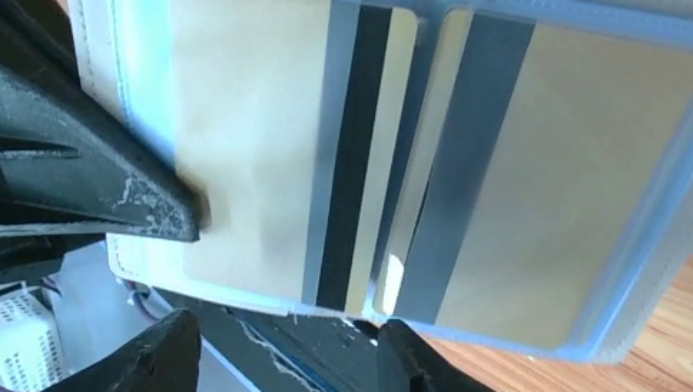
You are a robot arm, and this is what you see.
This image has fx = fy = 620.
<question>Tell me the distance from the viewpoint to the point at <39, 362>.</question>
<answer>Approximately 0.872 meters.</answer>
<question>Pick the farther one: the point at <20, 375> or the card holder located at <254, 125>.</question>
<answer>The point at <20, 375>.</answer>
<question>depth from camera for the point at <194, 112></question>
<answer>Approximately 0.147 meters.</answer>
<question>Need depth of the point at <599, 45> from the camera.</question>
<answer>Approximately 0.128 meters.</answer>
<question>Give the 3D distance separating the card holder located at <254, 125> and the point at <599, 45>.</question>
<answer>Approximately 0.076 meters.</answer>
